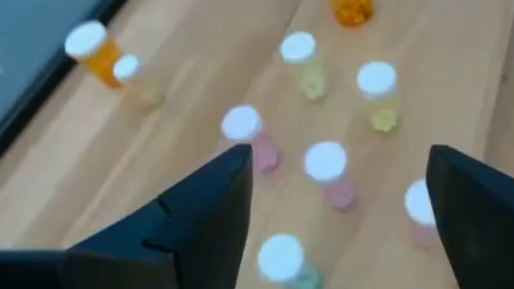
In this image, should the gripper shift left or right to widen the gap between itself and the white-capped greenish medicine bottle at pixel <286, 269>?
right
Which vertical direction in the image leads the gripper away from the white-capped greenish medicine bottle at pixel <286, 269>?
up
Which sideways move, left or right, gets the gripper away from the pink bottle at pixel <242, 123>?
right
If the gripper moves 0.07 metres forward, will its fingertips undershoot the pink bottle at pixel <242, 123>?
yes
